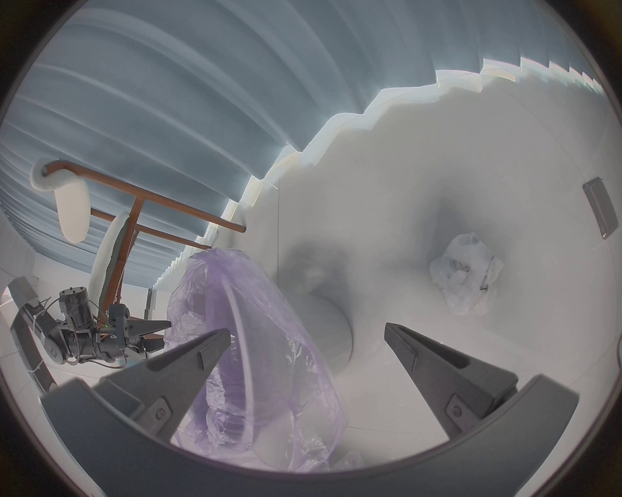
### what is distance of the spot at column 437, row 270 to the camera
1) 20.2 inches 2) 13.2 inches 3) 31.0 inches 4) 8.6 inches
4

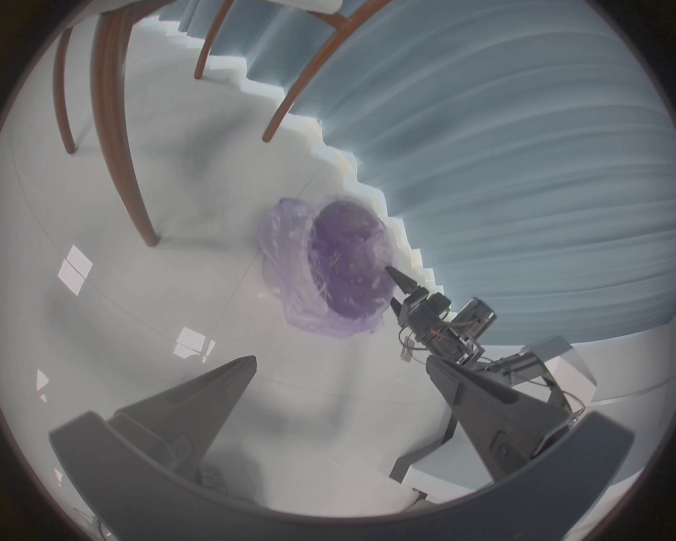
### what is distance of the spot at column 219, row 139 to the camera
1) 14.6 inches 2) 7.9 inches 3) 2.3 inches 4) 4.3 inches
1

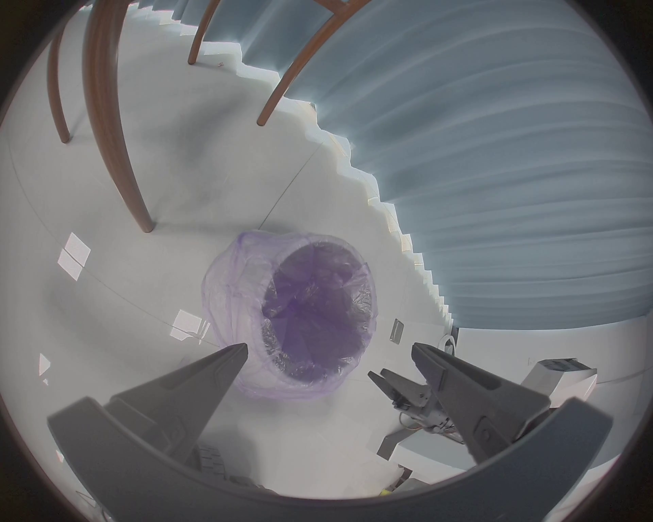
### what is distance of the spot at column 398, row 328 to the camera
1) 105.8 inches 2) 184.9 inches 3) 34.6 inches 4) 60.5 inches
3

